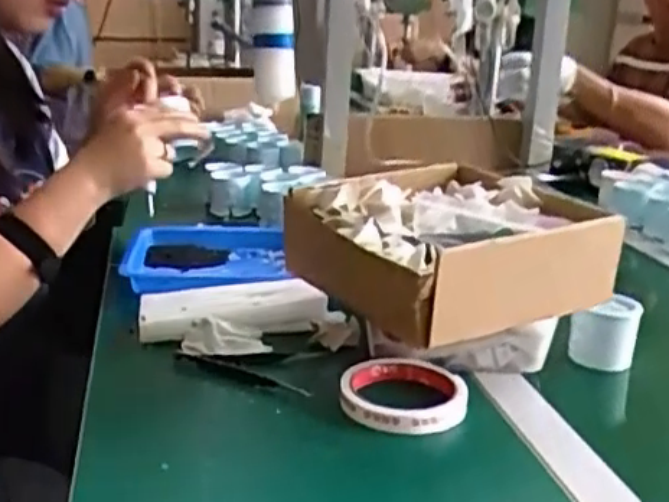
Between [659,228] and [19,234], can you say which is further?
[659,228]

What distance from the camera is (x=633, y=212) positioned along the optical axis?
1.159 metres

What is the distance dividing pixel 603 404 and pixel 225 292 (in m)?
0.347

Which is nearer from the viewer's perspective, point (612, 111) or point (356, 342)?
point (356, 342)

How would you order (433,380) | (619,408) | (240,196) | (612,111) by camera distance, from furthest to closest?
(612,111) → (240,196) → (619,408) → (433,380)

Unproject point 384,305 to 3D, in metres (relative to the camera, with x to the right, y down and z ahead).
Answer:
(0.033, 0.036, 0.571)

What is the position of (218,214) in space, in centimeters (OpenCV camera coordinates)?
(-15.2, -4.8, 110.8)

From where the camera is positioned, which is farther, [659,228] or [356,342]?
[659,228]

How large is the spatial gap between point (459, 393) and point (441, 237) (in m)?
0.119

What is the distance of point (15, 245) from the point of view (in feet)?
2.370

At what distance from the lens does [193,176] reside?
3.657 feet

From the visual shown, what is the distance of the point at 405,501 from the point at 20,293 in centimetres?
41.1

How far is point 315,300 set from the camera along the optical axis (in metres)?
0.736

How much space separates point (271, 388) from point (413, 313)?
0.468 ft

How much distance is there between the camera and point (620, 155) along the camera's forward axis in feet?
4.309

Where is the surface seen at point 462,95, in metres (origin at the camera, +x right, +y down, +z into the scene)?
(0.318, -0.387, 2.125)

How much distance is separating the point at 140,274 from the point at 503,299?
377 mm

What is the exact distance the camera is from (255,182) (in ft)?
3.469

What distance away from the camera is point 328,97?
1243 mm

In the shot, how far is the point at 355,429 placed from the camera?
0.594m

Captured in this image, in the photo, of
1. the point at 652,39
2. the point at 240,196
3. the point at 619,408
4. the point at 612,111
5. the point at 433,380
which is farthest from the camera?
the point at 652,39

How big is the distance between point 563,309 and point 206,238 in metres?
0.462

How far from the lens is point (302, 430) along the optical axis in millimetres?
604
